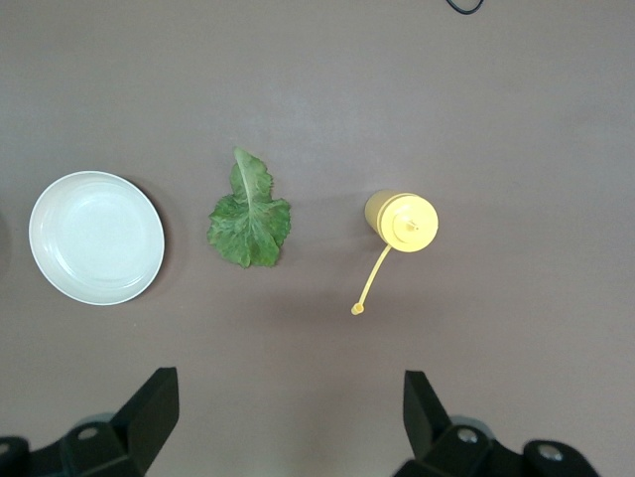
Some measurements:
<question>How much higher or lower than the tool line is the leaf, as seen by the wrist camera?</question>
<answer>2.4 cm up</answer>
<question>Q: lateral offset of the leaf from the end effector's fingertips.</question>
<answer>9.0 cm left</answer>
<question>What's the approach-axis offset to the leaf from the fingertips?</question>
<answer>40.4 cm</answer>
